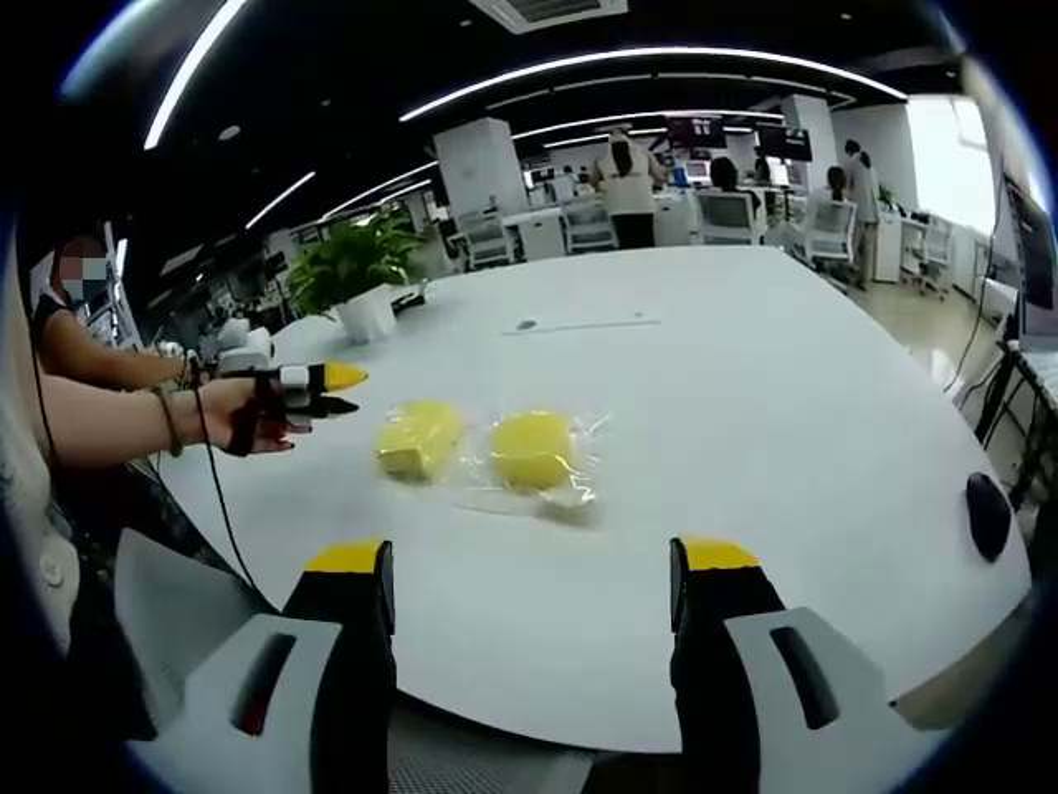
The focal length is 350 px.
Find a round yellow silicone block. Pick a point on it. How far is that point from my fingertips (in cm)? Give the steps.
Where the fingertips would meet: pixel (560, 533), depth ≈ 12.8 cm
Round yellow silicone block: pixel (531, 442), depth ≈ 31.9 cm
Ahead = object depth - fingertip depth = 31.9 - 12.8 = 19.1 cm
Right of the fingertips ≈ -1.1 cm
Down from the fingertips ≈ -0.8 cm
Straight-line distance = √(ahead² + right² + down²) = √(19.1² + (-1.1)² + (-0.8)²) = 19.1 cm
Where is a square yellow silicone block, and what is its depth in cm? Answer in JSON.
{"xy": [420, 434], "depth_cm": 36.8}
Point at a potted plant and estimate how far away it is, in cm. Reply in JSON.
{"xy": [347, 272], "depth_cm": 70.8}
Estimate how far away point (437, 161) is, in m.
4.691
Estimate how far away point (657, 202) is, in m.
2.563
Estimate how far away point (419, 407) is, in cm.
41.6
